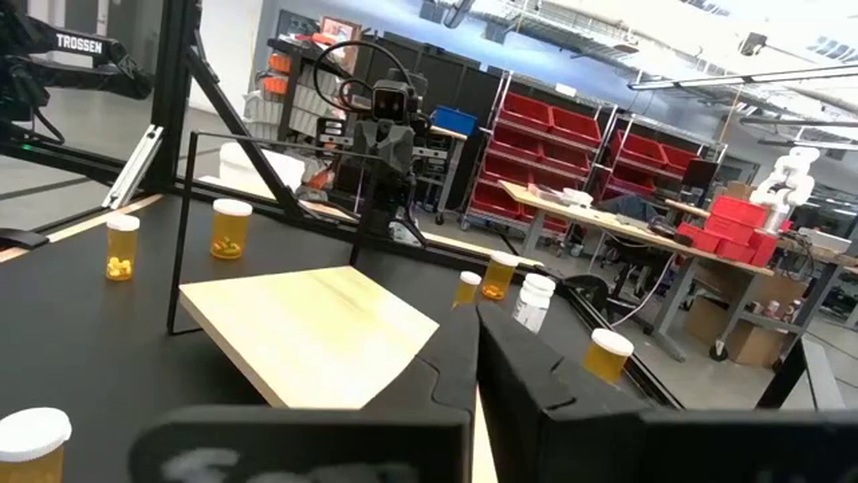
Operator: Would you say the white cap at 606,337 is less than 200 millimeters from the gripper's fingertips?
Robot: no
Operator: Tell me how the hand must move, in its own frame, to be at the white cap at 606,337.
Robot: right by 187 millimeters / down by 217 millimeters / forward by 328 millimeters
